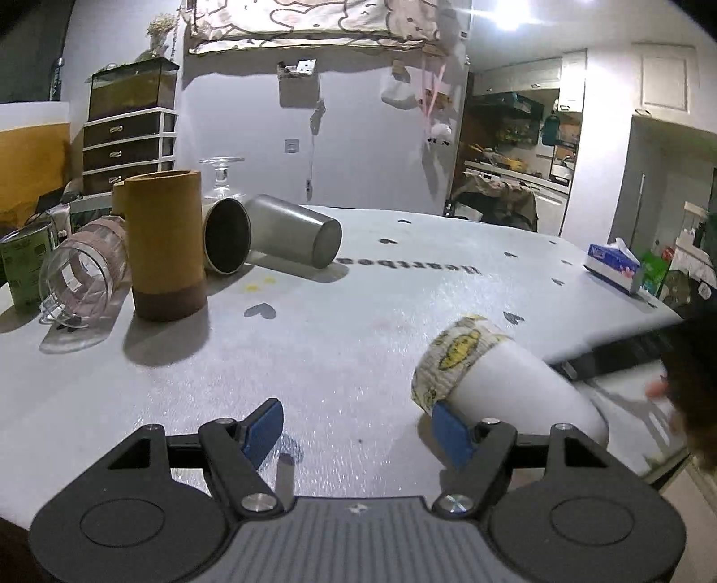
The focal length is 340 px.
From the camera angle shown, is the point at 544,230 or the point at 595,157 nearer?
the point at 595,157

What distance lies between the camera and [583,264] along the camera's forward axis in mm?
612

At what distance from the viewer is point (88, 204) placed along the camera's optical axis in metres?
0.821

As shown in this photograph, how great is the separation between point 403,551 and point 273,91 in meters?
1.376

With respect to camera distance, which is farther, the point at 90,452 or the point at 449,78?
the point at 449,78

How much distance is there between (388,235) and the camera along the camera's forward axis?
55.5cm

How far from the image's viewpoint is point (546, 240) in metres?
0.753

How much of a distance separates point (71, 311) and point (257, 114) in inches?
44.96

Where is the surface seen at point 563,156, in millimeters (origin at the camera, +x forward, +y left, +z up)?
(2104, -1696, 1406)

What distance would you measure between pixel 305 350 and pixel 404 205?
1.235 m

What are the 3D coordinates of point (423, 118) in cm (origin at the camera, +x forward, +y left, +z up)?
(114.5, -26.7, 84.2)

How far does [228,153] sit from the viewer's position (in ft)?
3.637

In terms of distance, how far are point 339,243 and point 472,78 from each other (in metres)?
3.751

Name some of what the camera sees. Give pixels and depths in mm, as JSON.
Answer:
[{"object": "white table", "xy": [359, 323], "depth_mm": 289}]

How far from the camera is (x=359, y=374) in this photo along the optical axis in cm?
22.9

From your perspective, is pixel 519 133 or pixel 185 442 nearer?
pixel 185 442

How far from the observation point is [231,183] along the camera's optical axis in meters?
1.173

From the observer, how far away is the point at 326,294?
0.330m
